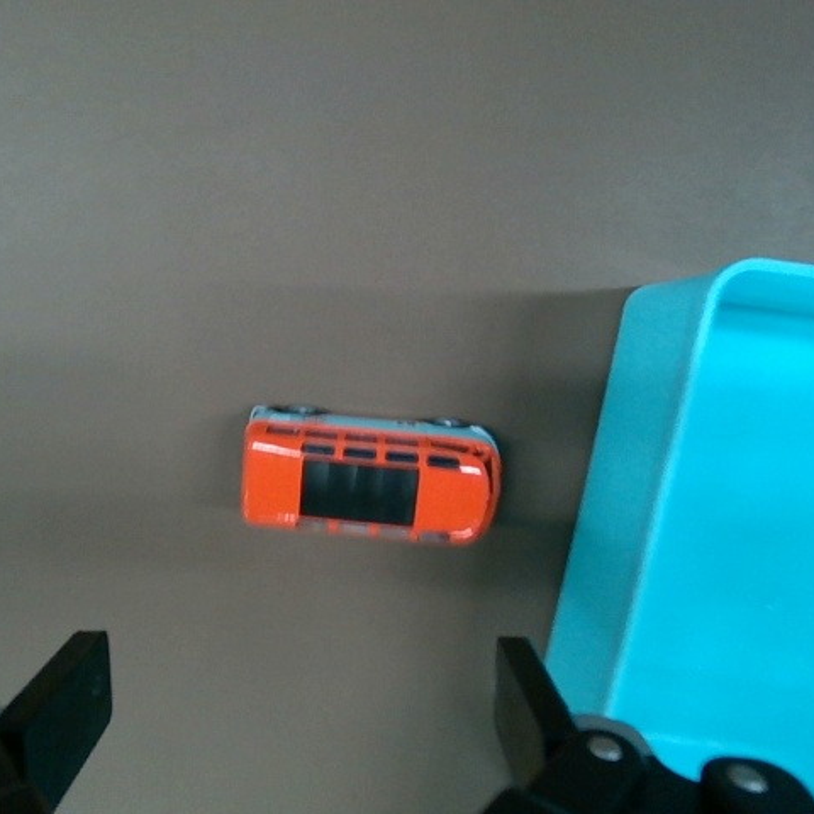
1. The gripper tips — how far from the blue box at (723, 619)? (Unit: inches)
Approx. 11.3 in.
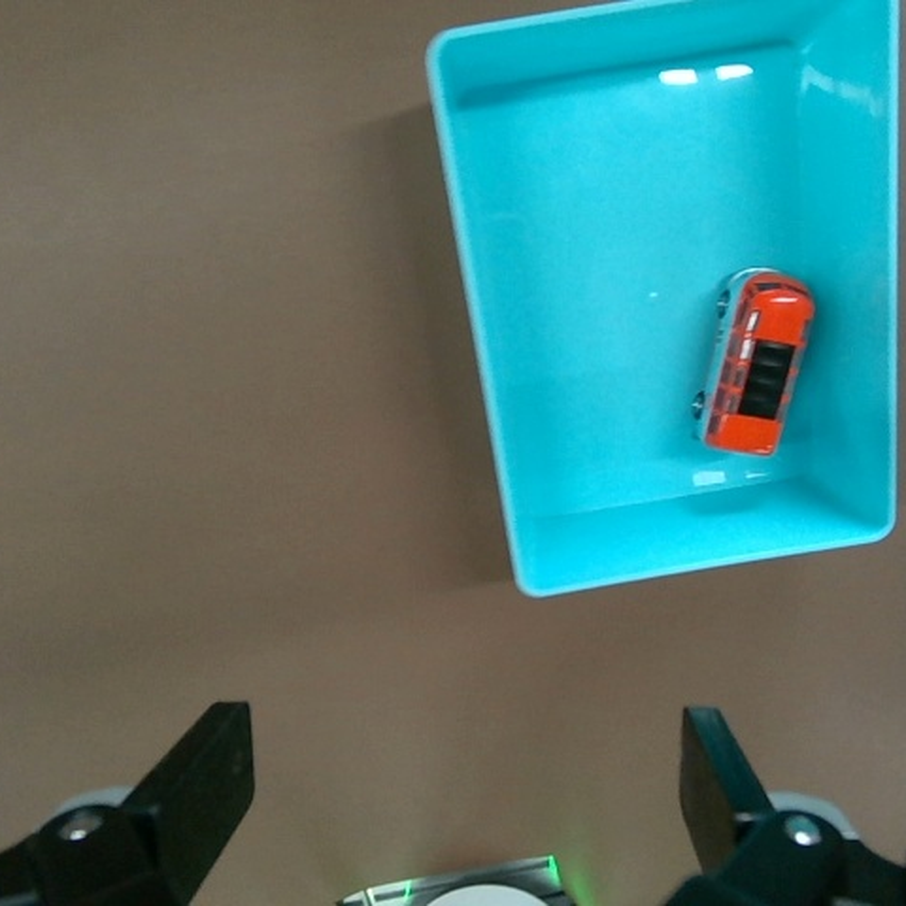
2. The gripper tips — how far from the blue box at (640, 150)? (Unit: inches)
Approx. 16.3 in.
